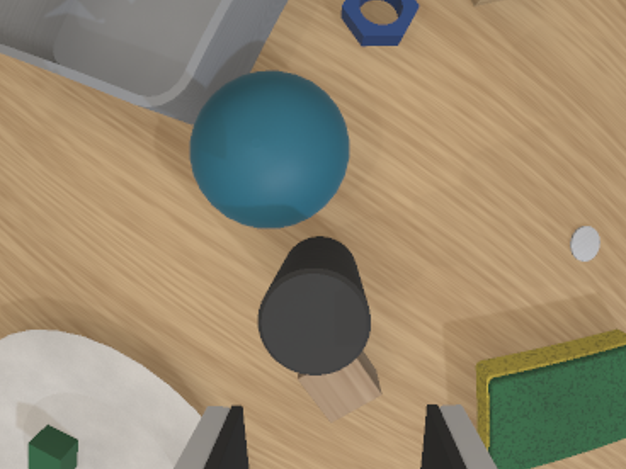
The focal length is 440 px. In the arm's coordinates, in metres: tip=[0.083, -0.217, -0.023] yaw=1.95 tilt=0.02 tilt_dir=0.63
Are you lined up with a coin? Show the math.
Coin: at (584, 243)
Spot straight below the gripper: (333, 342)
Gap right in the image ≈ 0.140 m
Gap up in the image ≈ 0.022 m
Image right, in the arm's axes = (cos(yaw), sin(yaw)) = (cos(1.95), sin(1.95)) = (-0.370, 0.929)
Image up, in the arm's axes = (-sin(yaw), cos(yaw)) = (-0.929, -0.370)
Move = gap right × image right + gap up × image up = 0.140 × (-0.370, 0.929) + 0.022 × (-0.929, -0.370) = (-0.072, 0.122) m
New position = tip + move = (0.083, -0.217) + (-0.072, 0.122) = (0.011, -0.095) m
Distance to move = √((-0.072)² + 0.122²) = 0.142 m
Lined up (within 0.02 m)? 0.142 ≥ 0.02, so no
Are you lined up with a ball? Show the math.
Ball: at (269, 150)
Spot straight below the gripper: (333, 342)
Gap right in the image ≈ -0.022 m
Gap up in the image ≈ 0.064 m
Image right, in the arm's axes = (cos(yaw), sin(yaw)) = (cos(1.95), sin(1.95)) = (-0.370, 0.929)
Image up, in the arm's axes = (-sin(yaw), cos(yaw)) = (-0.929, -0.370)
Move = gap right × image right + gap up × image up = -0.022 × (-0.370, 0.929) + 0.064 × (-0.929, -0.370) = (-0.051, -0.044) m
New position = tip + move = (0.083, -0.217) + (-0.051, -0.044) = (0.032, -0.261) m
Distance to move = √((-0.051)² + (-0.044)²) = 0.067 m
Lined up (within 0.02 m)? 0.067 ≥ 0.02, so no
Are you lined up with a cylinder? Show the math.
Cylinder: at (315, 310)
Spot straight below the gripper: (333, 342)
Gap right in the image ≈ -0.006 m
Gap up in the image ≈ 0.011 m
Image right, in the arm's axes = (cos(yaw), sin(yaw)) = (cos(1.95), sin(1.95)) = (-0.370, 0.929)
Image up, in the arm's axes = (-sin(yaw), cos(yaw)) = (-0.929, -0.370)
Move = gap right × image right + gap up × image up = -0.006 × (-0.370, 0.929) + 0.011 × (-0.929, -0.370) = (-0.008, -0.010) m
New position = tip + move = (0.083, -0.217) + (-0.008, -0.010) = (0.075, -0.227) m
Distance to move = √((-0.008)² + (-0.010)²) = 0.013 m
Lined up (within 0.02 m)? 0.013 < 0.02, so yes
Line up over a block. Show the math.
Block: at (344, 388)
Spot straight below the gripper: (333, 342)
Gap right in the image ≈ 0.005 m
Gap up in the image ≈ -0.044 m
Image right, in the arm's axes = (cos(yaw), sin(yaw)) = (cos(1.95), sin(1.95)) = (-0.370, 0.929)
Image up, in the arm's axes = (-sin(yaw), cos(yaw)) = (-0.929, -0.370)
Move = gap right × image right + gap up × image up = 0.005 × (-0.370, 0.929) + (-0.044) × (-0.929, -0.370) = (0.039, 0.021) m
New position = tip + move = (0.083, -0.217) + (0.039, 0.021) = (0.122, -0.196) m
Distance to move = √(0.039² + 0.021²) = 0.044 m
Lined up to begin with (within 0.02 m)? 0.044 ≥ 0.02, so no
